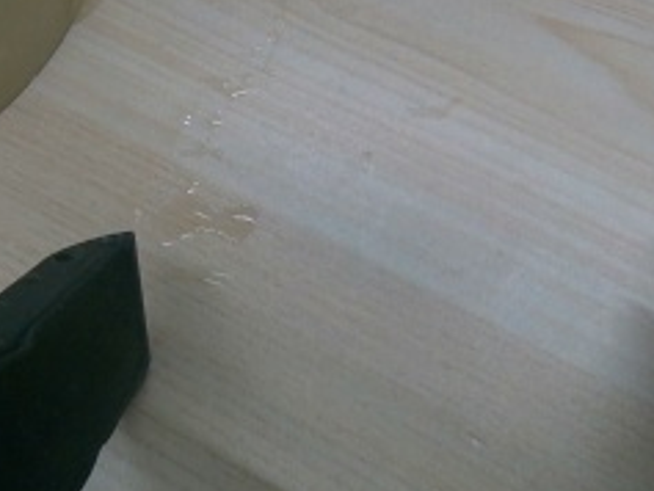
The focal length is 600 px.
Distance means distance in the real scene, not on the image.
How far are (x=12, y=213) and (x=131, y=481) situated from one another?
5.6 centimetres

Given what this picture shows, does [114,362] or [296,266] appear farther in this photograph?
[296,266]

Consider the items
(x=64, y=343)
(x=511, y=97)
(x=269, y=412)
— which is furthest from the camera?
(x=511, y=97)

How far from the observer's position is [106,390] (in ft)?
0.250

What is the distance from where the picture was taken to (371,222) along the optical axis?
4.36 inches

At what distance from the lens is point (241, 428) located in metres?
0.096

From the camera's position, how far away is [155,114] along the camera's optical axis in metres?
0.124

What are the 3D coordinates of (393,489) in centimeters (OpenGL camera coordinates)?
(1.0, -3.7, -9.1)

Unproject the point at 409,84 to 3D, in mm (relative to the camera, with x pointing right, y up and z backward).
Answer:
(18, 34, -124)

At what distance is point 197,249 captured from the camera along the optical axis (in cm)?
11.0

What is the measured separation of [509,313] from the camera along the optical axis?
10.2 centimetres

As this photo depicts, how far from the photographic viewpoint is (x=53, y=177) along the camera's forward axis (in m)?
0.119

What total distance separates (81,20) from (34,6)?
14mm

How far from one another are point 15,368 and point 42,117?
3.19 inches

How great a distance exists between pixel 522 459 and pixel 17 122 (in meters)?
0.115

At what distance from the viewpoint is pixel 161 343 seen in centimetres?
10.3

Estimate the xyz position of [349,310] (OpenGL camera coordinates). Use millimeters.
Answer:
(4, -11, -104)

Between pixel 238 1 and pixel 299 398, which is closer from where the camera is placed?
pixel 299 398

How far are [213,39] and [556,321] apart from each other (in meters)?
0.092

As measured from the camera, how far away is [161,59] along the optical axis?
0.131m

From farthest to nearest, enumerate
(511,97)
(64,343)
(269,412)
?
(511,97), (269,412), (64,343)

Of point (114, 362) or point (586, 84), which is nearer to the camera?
point (114, 362)

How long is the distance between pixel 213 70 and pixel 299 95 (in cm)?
2.0
